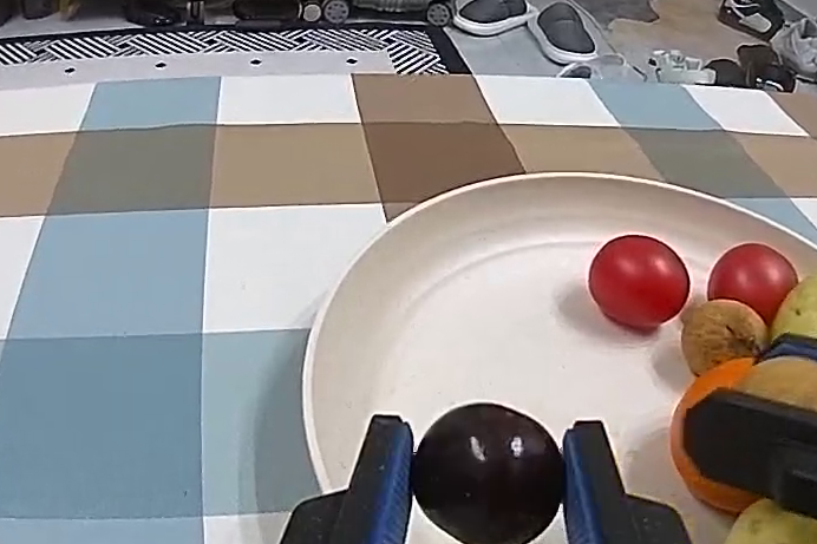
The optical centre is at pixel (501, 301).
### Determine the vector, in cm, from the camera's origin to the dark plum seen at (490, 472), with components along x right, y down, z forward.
(0.1, 3.5, 11.1)

